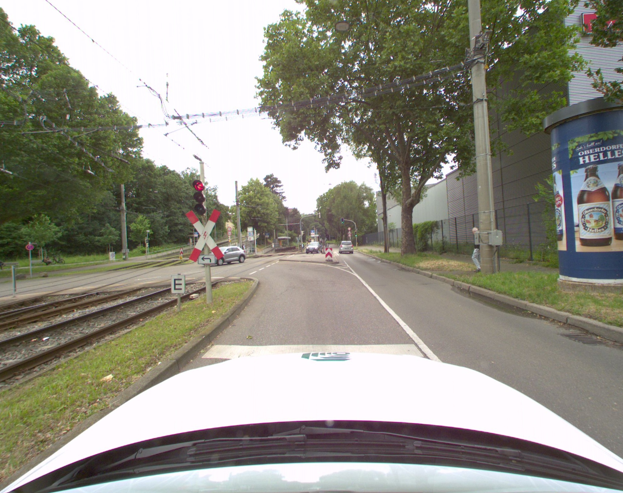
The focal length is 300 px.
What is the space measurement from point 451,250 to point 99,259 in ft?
157

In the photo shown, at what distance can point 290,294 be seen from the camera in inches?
350

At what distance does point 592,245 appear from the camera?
628cm

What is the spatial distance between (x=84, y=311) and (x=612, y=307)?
40.5ft

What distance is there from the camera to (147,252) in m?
51.8

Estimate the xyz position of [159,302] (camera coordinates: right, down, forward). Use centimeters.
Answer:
(-477, 172, 960)

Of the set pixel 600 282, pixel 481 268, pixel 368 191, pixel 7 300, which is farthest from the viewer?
pixel 368 191

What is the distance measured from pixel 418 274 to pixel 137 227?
2091 inches

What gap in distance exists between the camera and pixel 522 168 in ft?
56.5

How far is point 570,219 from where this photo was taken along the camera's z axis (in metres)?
6.63

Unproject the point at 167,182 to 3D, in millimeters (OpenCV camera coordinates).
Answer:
(-32716, -14394, 68895)

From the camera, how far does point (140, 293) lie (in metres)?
12.1

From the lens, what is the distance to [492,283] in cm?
828

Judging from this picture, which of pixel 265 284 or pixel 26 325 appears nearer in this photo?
pixel 26 325

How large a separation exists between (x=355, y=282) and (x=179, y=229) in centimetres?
6526

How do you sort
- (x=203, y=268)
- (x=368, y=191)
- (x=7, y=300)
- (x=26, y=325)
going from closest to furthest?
(x=26, y=325) → (x=7, y=300) → (x=203, y=268) → (x=368, y=191)

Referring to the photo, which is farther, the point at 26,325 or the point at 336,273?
the point at 336,273

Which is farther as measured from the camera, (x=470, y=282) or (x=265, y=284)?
(x=265, y=284)

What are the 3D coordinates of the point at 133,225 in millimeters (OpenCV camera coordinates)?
(-31161, -3679, 53199)

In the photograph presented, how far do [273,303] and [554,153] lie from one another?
771 centimetres

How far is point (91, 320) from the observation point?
7666 mm

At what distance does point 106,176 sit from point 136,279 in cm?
1711

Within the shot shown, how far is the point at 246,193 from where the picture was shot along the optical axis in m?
59.6
